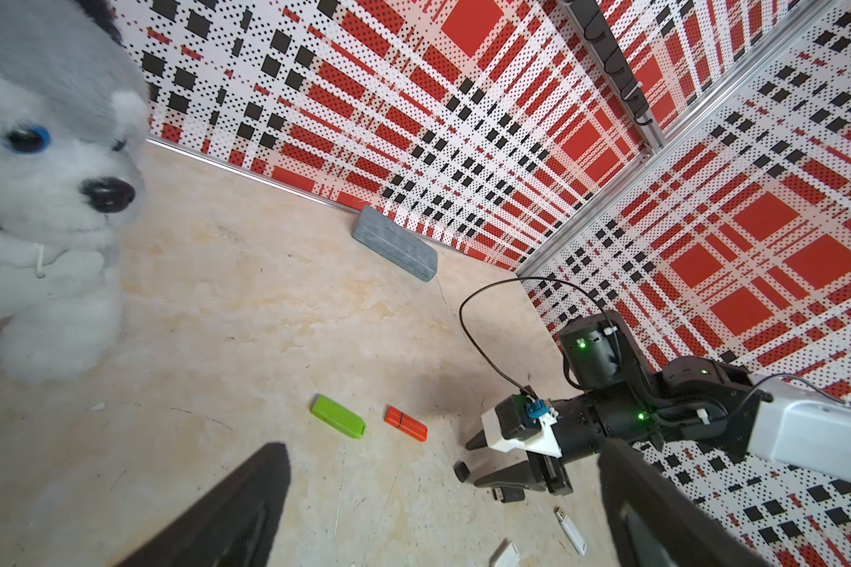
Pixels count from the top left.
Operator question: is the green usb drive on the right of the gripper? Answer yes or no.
No.

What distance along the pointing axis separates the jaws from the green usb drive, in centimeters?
Roughly 17.3 centimeters.

